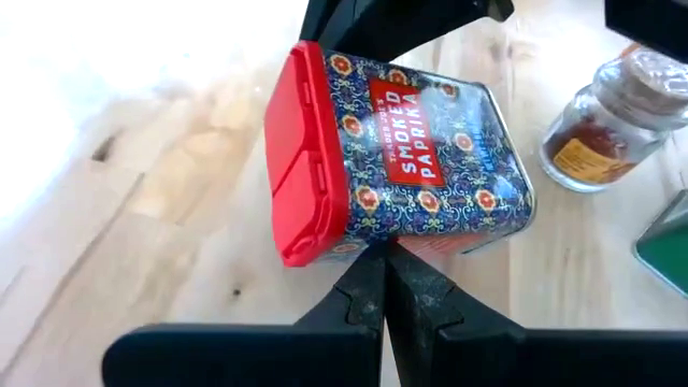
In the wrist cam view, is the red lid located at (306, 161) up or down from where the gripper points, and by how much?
Nudge it 3.0 centimetres up.
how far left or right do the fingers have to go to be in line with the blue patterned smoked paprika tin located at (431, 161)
1.7 centimetres to the right or so.
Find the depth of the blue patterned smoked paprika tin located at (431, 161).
11.0 centimetres from the camera.
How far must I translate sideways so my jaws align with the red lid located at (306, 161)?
About 2.2 centimetres to the left.
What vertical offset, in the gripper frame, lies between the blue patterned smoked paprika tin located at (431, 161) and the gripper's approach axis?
About 2.8 centimetres up.
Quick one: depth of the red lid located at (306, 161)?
Roughly 10.3 centimetres from the viewpoint.
